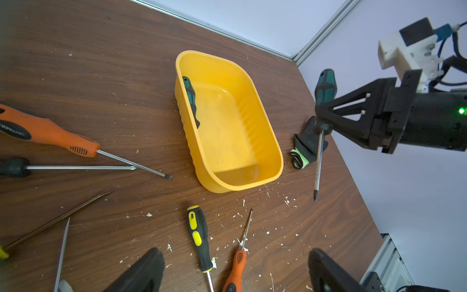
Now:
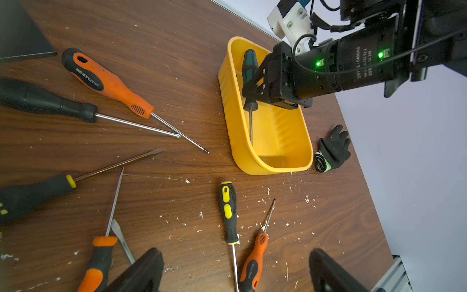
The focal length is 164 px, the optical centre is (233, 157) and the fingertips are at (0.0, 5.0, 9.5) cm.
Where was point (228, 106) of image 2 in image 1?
[185, 126]
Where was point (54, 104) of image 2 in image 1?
out of view
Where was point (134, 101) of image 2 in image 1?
[73, 143]
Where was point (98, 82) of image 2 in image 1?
[23, 131]
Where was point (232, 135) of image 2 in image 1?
[193, 156]
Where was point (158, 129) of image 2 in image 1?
[108, 166]
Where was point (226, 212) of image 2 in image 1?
[196, 239]
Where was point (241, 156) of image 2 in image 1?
[204, 179]
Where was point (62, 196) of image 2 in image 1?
out of view
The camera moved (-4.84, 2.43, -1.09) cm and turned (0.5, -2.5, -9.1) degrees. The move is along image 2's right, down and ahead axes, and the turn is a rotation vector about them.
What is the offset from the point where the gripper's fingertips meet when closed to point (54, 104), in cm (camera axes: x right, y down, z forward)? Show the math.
Match in image 1: out of view, so can't triangulate
Estimated depth ≈ 16.9 cm
Right of the camera ≈ -18.5 cm
Down from the camera ≈ -5.3 cm
From the fingertips = (right, down, depth) − fingertips = (-18.5, -5.3, 16.9) − (0.0, 5.0, 9.5) = (-18.5, -10.3, 7.4) cm
Between the fingers? no
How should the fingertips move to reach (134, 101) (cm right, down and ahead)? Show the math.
Match in image 1: (73, 143)
Lens distortion: small
With the camera's turn undone = (73, 143) rotated by (-0.5, 2.5, 9.1) degrees = (90, 121)
Parallax in x = 90 − 134 = -44 px
Pixels from centre = 90 − 233 = -143 px
Depth = (focal length × move right − pixels from centre × move ahead) / parallax = (164 × (-4.84) − (-143) × (-1.09)) / (-44) = (-793.76 − 155.87) / (-44) = -949.63 / (-44) = 21.6 cm
Right of the camera ≈ -13.1 cm
Down from the camera ≈ -6.9 cm
From the fingertips = (right, down, depth) − fingertips = (-13.1, -6.9, 21.6) − (0.0, 5.0, 9.5) = (-13.1, -11.9, 12.1) cm
Between the fingers? no
